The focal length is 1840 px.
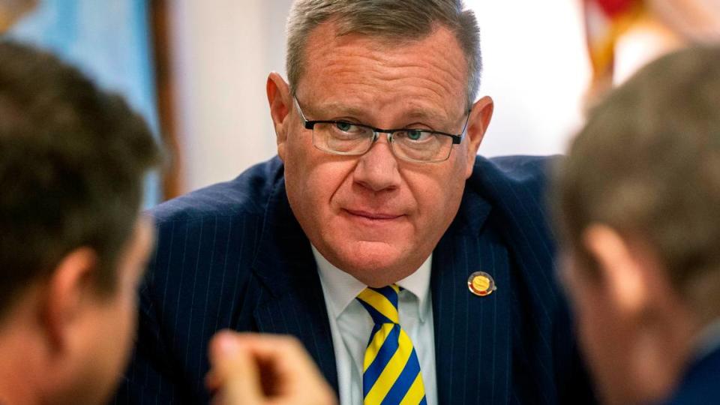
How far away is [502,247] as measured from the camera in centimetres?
464

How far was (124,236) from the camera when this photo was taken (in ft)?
7.74

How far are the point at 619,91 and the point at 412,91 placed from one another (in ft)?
6.32

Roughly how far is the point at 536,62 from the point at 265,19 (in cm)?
185

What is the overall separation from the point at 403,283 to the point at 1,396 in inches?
87.8

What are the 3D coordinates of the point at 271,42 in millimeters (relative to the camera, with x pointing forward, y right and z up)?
(9016, -432, 785)

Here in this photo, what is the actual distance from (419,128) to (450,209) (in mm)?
272

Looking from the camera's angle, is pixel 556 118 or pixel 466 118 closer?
pixel 466 118

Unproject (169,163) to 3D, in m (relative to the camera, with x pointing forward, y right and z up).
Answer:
(2.59, -0.27, 0.05)

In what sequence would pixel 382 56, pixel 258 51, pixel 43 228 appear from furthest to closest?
1. pixel 258 51
2. pixel 382 56
3. pixel 43 228

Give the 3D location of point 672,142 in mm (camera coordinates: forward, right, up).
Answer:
(2010, 341, 66)

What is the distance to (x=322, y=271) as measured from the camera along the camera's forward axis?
4434mm

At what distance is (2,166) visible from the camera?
2098 mm

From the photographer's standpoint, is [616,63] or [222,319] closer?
[222,319]

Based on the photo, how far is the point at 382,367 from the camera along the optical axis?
412 cm

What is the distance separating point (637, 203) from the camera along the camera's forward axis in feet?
6.66

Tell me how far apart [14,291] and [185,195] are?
8.35ft

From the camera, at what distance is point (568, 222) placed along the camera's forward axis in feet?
7.46

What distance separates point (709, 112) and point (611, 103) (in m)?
0.18

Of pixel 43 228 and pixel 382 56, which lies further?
pixel 382 56

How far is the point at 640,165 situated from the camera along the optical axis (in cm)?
205

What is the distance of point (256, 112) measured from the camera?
905 cm

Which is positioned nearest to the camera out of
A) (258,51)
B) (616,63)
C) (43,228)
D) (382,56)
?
(43,228)
